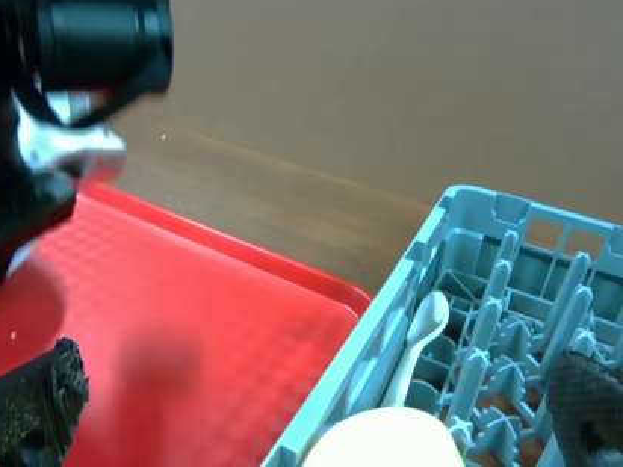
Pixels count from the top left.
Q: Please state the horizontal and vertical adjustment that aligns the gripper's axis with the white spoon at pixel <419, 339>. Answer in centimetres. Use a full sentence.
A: The in-plane displacement from the gripper axis to the white spoon at pixel <419, 339> amounts to 7 cm to the right and 16 cm down.
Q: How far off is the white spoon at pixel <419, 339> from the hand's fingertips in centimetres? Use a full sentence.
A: Distance from the claw tips to the white spoon at pixel <419, 339> is estimated at 27 cm.
